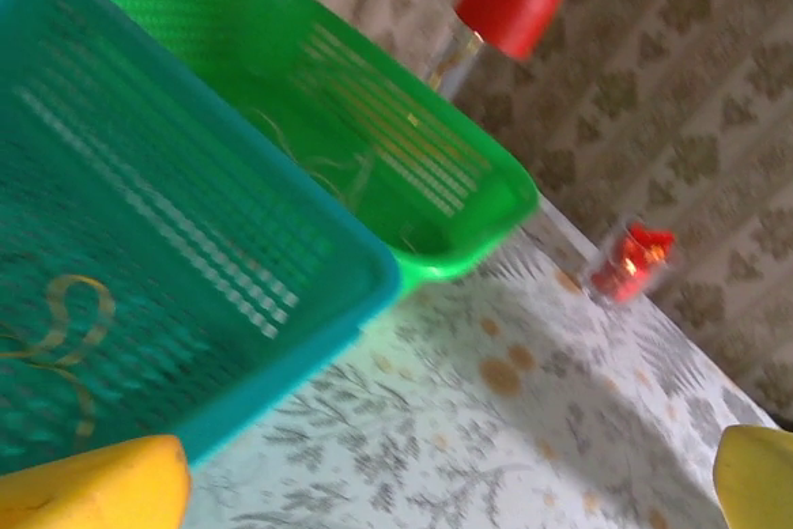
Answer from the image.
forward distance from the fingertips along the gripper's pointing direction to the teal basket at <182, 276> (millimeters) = 228
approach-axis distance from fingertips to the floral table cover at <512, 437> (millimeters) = 229
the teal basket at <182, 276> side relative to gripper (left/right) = left
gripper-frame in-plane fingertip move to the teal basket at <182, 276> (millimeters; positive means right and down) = (-166, 81)
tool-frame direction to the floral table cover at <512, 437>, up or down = down
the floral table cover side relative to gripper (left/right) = right
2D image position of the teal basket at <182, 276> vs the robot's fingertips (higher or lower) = higher
